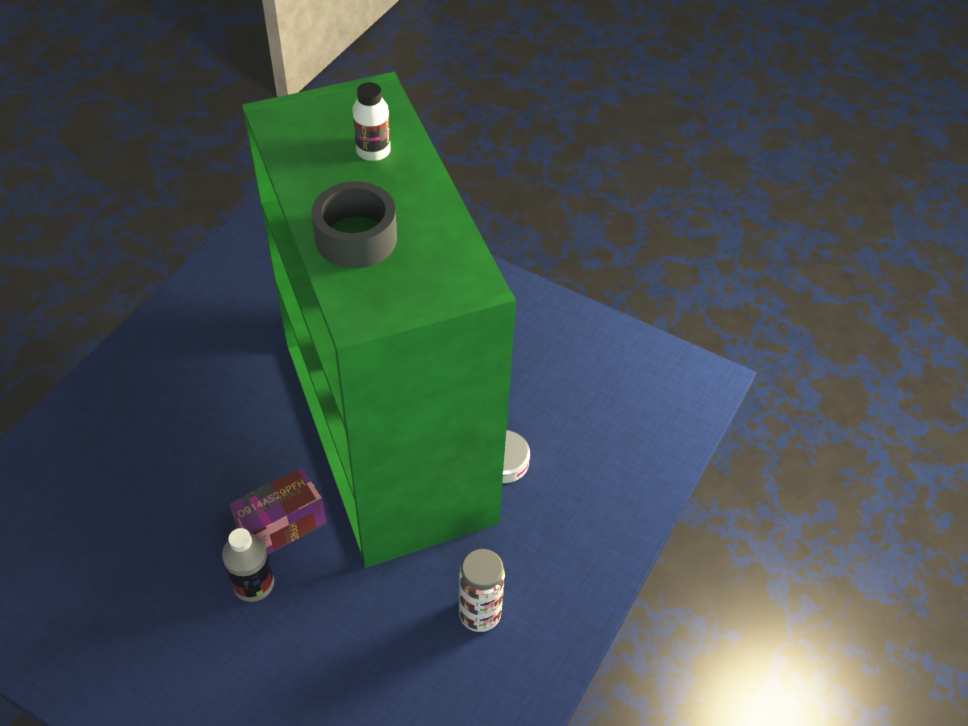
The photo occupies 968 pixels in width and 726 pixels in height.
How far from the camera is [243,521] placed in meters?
1.614

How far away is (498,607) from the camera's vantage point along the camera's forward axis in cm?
156.3

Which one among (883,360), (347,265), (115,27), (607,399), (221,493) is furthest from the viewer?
(115,27)

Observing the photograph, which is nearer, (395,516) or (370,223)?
(370,223)

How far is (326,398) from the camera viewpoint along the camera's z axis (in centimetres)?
162.2

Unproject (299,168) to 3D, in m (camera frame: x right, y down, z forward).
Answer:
(-0.238, -0.251, 1.421)

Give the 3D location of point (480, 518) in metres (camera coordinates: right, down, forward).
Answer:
(-0.006, 0.237, 1.674)

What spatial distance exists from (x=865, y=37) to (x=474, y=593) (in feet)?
9.275

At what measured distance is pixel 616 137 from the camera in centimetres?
327.7

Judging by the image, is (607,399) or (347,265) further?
(607,399)

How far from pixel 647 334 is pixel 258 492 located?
0.742 metres

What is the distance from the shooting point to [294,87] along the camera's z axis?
131.05 inches

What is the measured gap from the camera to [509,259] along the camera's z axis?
2962 millimetres

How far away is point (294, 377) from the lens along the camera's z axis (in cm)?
187.4

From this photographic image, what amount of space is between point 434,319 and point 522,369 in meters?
0.642

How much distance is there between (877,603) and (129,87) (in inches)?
100.94

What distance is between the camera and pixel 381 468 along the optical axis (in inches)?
57.61

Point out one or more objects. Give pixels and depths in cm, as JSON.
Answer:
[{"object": "bottle", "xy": [248, 565], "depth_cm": 154.4}, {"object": "box", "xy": [281, 511], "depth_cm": 162.6}]
